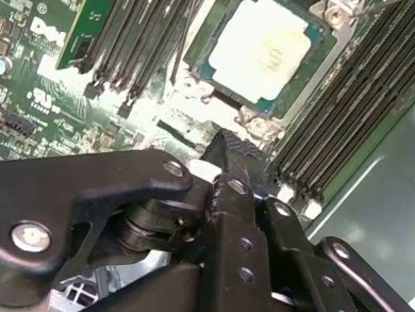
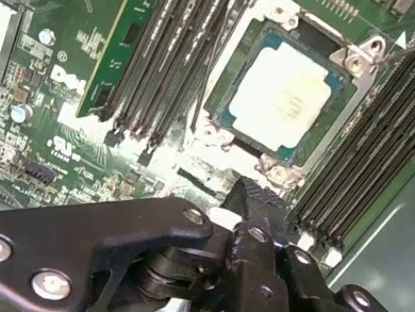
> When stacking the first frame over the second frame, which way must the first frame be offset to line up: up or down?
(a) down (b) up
(a)
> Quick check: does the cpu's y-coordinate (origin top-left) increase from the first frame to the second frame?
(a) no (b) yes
(b)
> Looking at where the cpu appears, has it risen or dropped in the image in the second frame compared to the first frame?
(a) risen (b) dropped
(b)
